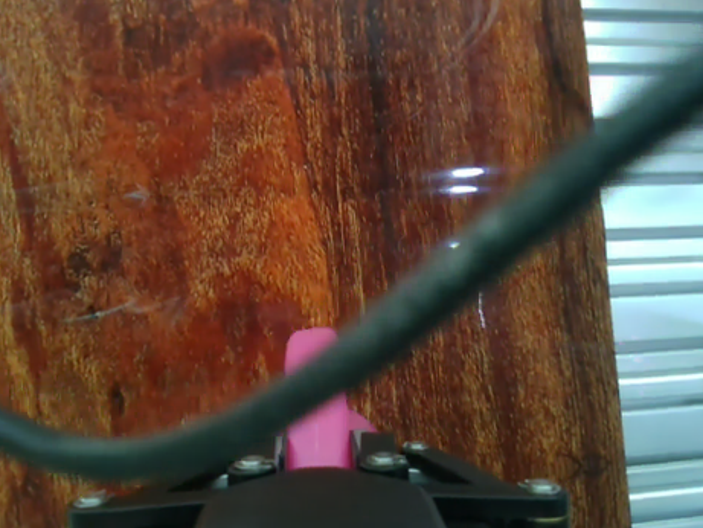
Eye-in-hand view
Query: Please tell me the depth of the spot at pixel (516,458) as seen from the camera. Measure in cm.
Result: 47.0 centimetres
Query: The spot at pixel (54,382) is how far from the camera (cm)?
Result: 41.7 centimetres
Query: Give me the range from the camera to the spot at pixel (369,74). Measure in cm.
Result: 46.2 centimetres
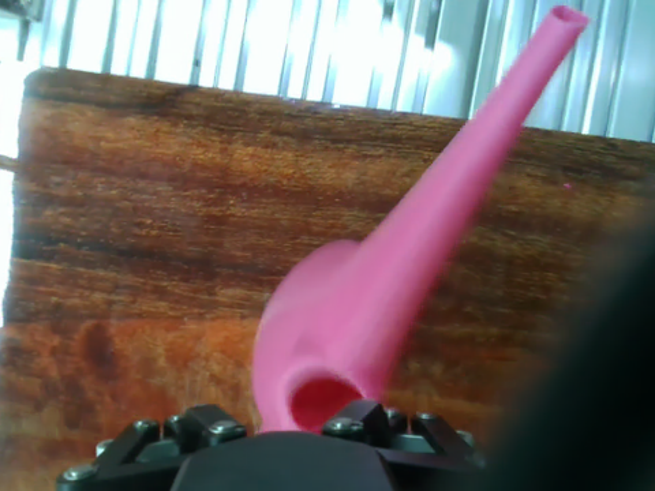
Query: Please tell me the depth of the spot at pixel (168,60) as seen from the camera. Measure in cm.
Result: 54.2 centimetres
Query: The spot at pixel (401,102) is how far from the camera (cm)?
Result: 54.3 centimetres
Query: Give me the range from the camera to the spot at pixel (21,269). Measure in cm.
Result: 54.3 centimetres
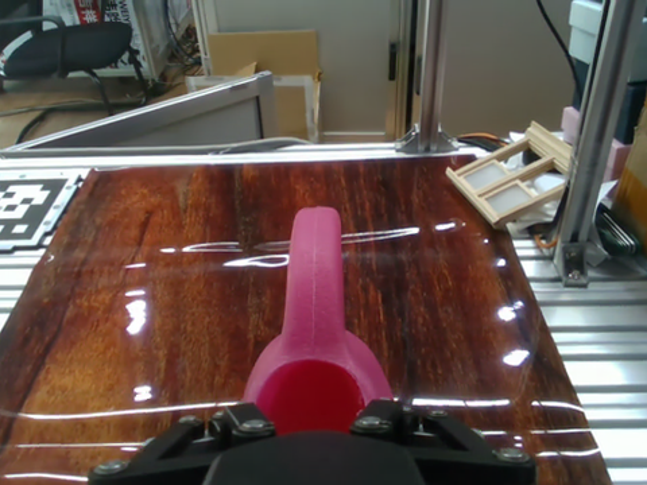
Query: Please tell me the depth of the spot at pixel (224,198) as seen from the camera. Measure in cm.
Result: 87.8 centimetres
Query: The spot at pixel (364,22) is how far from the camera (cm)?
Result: 220.3 centimetres
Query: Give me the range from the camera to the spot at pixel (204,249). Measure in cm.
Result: 78.6 centimetres
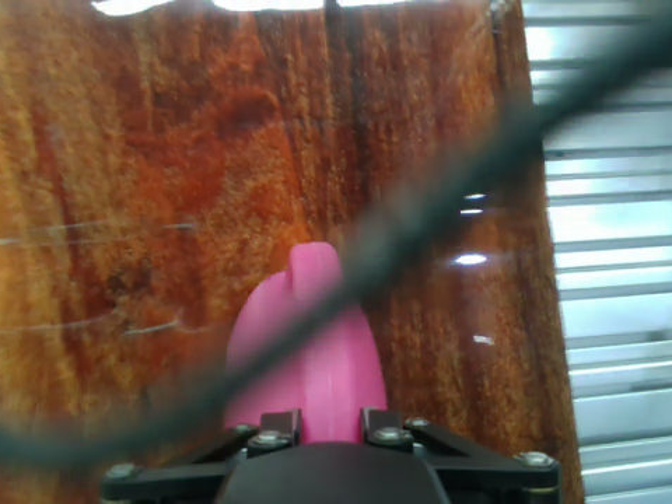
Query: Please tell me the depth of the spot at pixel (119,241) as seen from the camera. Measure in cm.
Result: 48.5 centimetres
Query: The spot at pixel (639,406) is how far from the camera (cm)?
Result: 52.4 centimetres
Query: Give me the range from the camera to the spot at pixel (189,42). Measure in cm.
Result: 50.8 centimetres
